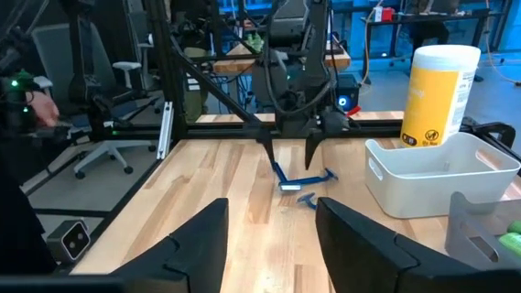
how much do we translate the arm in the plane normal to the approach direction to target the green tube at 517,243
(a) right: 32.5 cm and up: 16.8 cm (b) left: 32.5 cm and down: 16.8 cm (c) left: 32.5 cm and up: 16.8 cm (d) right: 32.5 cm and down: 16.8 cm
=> (d) right: 32.5 cm and down: 16.8 cm
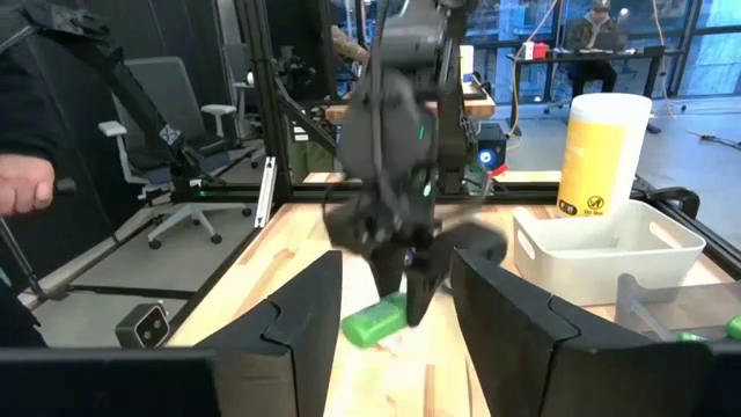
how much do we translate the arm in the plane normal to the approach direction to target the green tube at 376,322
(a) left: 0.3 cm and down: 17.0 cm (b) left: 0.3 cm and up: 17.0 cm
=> (a) left: 0.3 cm and down: 17.0 cm
